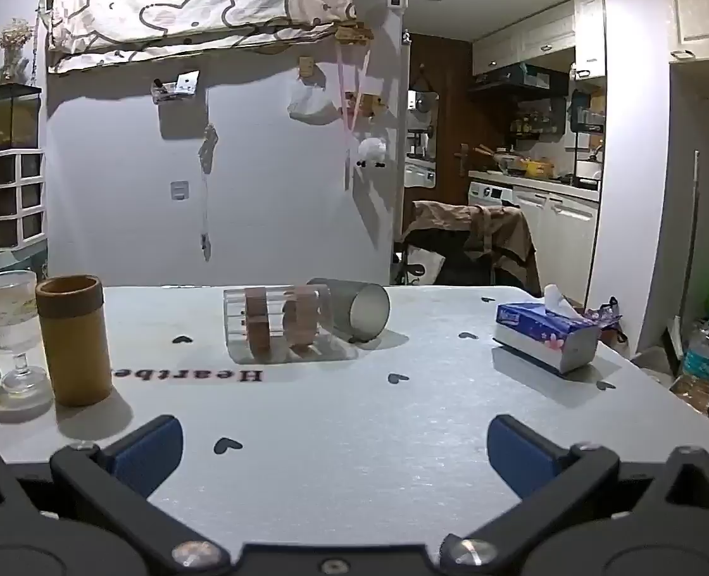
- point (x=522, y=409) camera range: 0.45 m
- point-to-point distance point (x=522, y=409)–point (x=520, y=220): 1.11 m
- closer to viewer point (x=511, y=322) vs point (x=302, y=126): point (x=511, y=322)
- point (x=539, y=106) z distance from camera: 3.06 m
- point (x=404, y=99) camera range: 1.36 m
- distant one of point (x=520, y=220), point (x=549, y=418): point (x=520, y=220)
